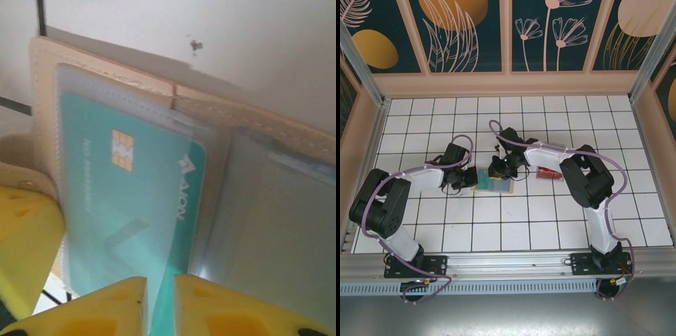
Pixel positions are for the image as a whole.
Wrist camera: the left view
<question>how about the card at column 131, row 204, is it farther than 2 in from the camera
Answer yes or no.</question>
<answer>Yes.</answer>
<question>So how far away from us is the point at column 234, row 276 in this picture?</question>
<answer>About 3.7 in.</answer>
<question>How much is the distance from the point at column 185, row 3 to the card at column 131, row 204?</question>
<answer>About 2.2 in.</answer>
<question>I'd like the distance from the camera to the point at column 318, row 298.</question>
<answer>About 3.2 in.</answer>
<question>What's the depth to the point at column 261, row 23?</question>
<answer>About 2.9 in.</answer>
